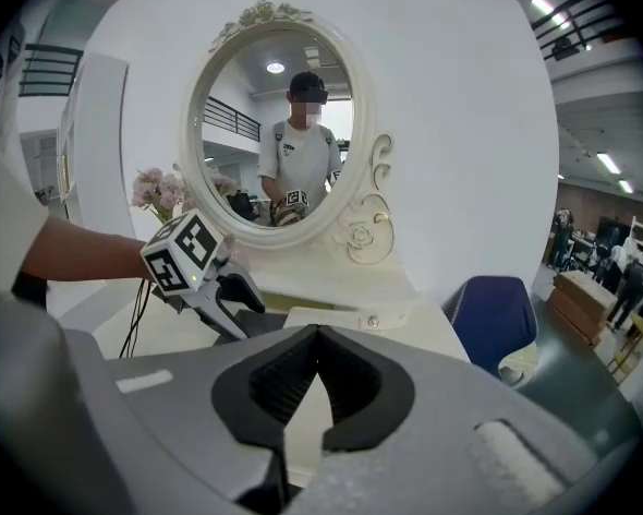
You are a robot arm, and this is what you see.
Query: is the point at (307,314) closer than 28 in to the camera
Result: Yes
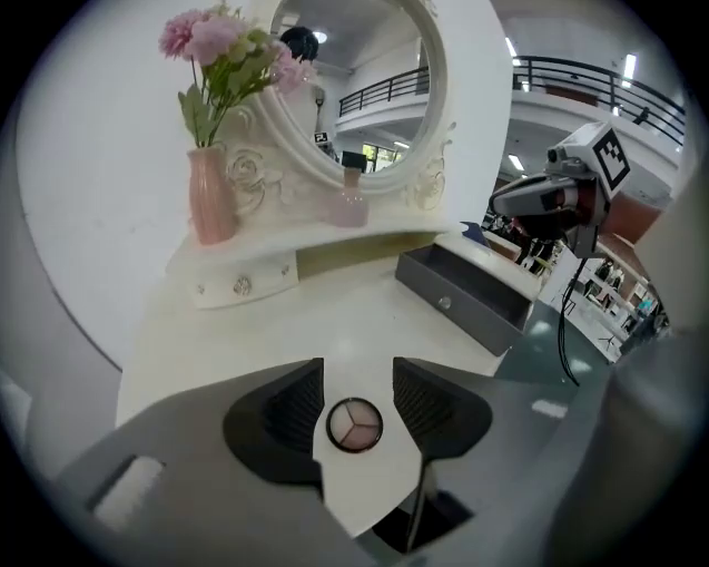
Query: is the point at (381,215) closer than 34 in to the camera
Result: Yes
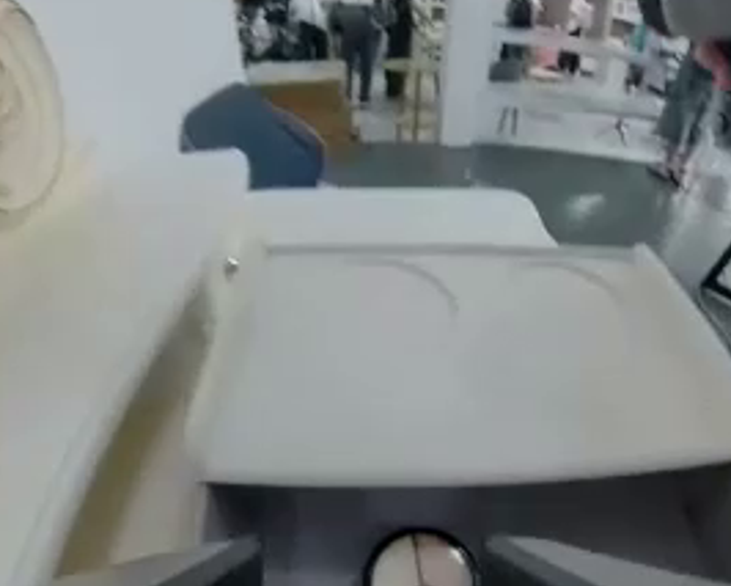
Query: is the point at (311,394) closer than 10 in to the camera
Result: Yes
